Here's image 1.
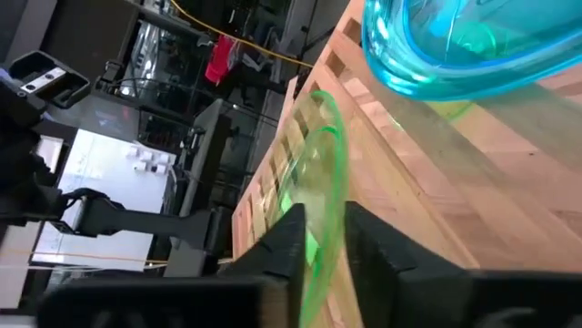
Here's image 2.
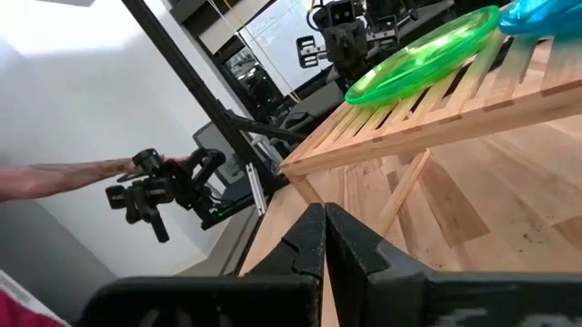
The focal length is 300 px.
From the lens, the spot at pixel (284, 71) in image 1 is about 358 cm away.
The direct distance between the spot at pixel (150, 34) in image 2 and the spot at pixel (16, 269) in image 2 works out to 291 cm.
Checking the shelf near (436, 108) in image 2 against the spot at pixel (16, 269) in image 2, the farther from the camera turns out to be the spot at pixel (16, 269) in image 2.
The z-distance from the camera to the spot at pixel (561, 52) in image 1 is 9 cm.
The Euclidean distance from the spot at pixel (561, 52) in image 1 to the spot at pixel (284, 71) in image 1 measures 366 cm.
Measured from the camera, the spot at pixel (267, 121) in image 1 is 360 cm away.
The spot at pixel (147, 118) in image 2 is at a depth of 293 cm.
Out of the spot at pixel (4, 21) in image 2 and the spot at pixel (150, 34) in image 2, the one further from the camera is the spot at pixel (4, 21) in image 2.
